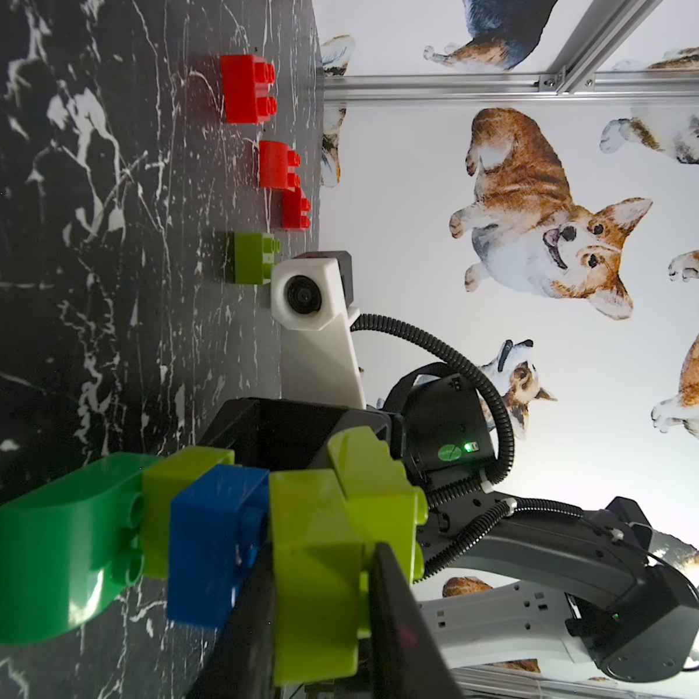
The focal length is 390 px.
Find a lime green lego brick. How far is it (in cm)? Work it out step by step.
Location: (318, 544)
Edge pixels: (274, 578), (360, 576)
Span in the image = √((360 − 274)² + (578 − 576)²) = 86 px
True span ≈ 1.8 cm
Distance from the camera = focal length × true span ÷ span in the image = 390 × 1.8 ÷ 86 = 8.2 cm
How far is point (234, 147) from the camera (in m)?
0.246
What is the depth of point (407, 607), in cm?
7.3
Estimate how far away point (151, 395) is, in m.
0.163
